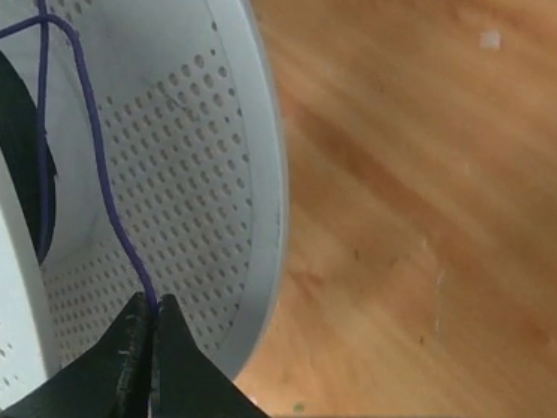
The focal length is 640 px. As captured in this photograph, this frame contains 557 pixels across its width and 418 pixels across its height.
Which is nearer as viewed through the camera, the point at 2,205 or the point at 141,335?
the point at 2,205

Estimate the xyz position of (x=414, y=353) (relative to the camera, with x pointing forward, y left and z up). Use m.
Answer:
(0.316, -0.063, -0.069)

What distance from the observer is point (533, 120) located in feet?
1.054

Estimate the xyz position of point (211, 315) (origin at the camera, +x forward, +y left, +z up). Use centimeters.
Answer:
(15.8, 1.7, -2.6)

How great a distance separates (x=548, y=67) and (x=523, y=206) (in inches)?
2.67

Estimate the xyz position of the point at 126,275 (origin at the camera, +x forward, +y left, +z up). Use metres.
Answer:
(0.164, 0.040, -0.017)

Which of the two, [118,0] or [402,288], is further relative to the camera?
[402,288]

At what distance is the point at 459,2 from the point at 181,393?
0.314m

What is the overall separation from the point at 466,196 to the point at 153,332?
238 millimetres

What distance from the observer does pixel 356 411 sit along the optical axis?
0.319 metres

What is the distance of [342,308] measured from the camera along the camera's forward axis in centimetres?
33.4

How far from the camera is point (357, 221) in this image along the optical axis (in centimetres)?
34.2

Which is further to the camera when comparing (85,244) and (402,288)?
(402,288)

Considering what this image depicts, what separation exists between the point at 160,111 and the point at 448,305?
21.0 cm

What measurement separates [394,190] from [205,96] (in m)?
0.213

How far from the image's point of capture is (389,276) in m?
0.329

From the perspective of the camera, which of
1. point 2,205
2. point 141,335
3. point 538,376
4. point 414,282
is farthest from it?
point 414,282

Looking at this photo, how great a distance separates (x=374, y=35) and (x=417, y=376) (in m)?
0.182

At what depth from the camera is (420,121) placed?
13.48 inches

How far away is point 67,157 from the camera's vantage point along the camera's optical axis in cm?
16.0

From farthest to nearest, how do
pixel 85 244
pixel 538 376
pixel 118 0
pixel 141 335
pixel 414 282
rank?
pixel 414 282, pixel 538 376, pixel 85 244, pixel 118 0, pixel 141 335

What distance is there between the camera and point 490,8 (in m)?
0.343

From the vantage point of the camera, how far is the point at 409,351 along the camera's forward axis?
0.317 metres
